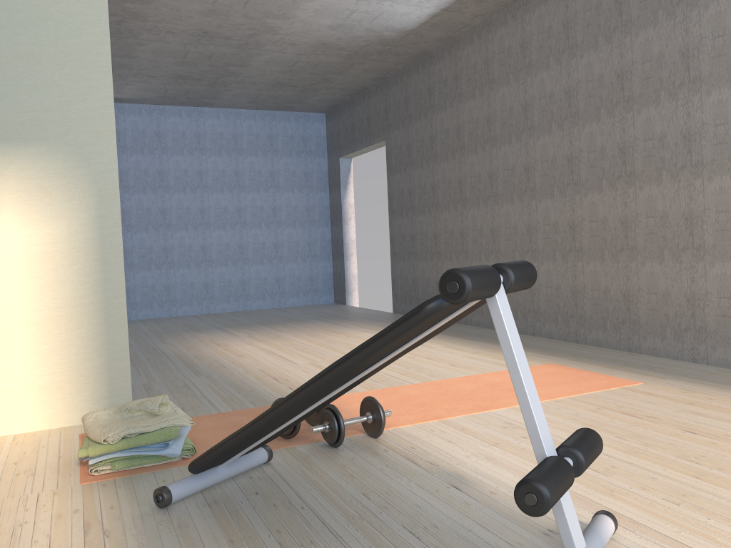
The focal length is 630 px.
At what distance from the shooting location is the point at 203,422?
302cm

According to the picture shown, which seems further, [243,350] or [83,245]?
[243,350]

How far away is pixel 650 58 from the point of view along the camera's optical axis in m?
4.05

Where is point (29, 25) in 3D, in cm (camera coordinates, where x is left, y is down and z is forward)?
(157, -117, 297)

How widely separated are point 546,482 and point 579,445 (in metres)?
0.26

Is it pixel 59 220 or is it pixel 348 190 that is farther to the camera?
pixel 348 190

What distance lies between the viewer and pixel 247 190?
8735mm

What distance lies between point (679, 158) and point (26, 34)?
144 inches

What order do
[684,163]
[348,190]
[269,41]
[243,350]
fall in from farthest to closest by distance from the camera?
1. [348,190]
2. [269,41]
3. [243,350]
4. [684,163]

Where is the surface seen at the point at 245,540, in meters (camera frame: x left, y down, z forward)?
(0.33, 0.75, 1.77)

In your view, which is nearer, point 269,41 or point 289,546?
point 289,546

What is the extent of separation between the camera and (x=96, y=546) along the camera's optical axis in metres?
1.77

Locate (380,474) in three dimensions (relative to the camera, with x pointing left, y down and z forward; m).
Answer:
(-0.05, 0.71, 2.23)

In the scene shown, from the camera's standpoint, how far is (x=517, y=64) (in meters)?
5.23

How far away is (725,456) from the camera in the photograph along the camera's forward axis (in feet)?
7.42

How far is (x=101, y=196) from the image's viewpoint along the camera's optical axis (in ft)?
10.2

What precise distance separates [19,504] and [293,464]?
0.92 m

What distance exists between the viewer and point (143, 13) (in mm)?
5099

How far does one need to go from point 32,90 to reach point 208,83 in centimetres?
450

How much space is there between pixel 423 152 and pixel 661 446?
4751 mm

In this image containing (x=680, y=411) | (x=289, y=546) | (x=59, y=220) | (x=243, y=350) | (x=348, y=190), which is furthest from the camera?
(x=348, y=190)

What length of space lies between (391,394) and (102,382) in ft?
4.83

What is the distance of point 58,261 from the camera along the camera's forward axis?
120 inches
